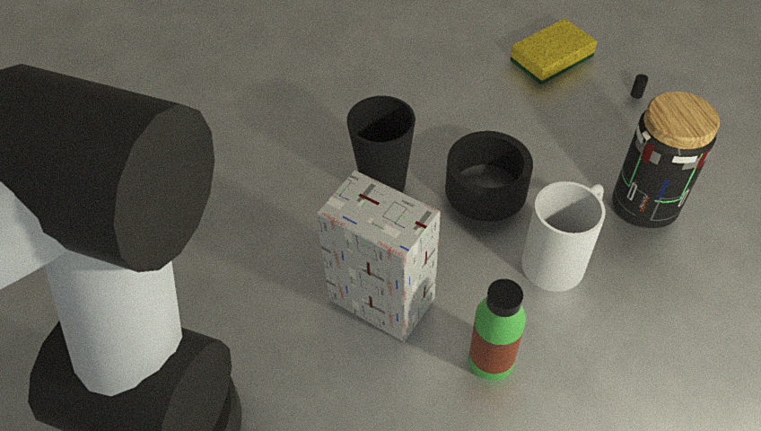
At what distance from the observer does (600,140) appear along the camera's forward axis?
2.835 ft

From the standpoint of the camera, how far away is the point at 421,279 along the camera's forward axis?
65.9cm

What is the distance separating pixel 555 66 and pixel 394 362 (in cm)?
45.6

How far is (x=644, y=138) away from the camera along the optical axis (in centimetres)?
69.9

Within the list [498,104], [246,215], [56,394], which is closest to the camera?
[56,394]

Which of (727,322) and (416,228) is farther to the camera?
(727,322)

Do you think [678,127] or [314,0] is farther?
[314,0]

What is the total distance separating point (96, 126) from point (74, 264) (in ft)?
0.332

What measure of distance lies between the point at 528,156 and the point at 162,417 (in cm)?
47.1

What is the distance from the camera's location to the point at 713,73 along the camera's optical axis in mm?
933

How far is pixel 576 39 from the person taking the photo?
940 millimetres

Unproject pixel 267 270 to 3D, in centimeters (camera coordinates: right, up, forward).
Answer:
(-12.1, -5.9, 76.1)

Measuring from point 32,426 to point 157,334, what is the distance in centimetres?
24.5

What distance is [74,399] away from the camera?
1.760 ft

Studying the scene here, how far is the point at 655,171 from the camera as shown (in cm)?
71.0

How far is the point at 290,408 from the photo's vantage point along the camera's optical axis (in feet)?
2.183

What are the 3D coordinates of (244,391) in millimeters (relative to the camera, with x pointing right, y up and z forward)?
(-130, -168, 677)
